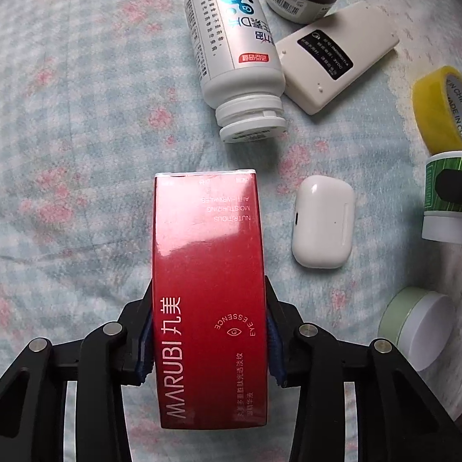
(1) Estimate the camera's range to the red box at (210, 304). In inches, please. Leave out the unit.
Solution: 3.3
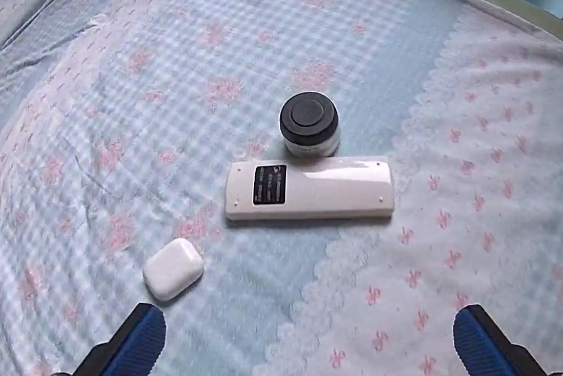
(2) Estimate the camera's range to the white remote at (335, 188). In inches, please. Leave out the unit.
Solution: 12.0
